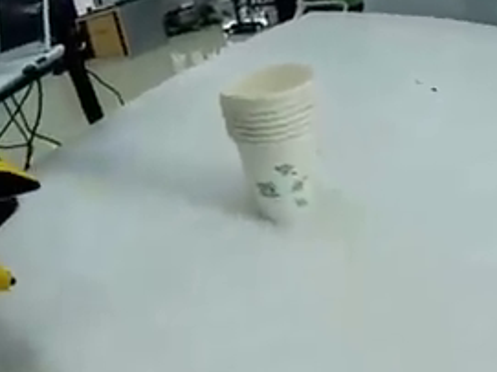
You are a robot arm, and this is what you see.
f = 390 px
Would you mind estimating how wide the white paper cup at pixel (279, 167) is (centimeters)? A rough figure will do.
Probably around 6 cm.
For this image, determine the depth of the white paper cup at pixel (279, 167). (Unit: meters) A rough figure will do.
0.29 m from the camera.
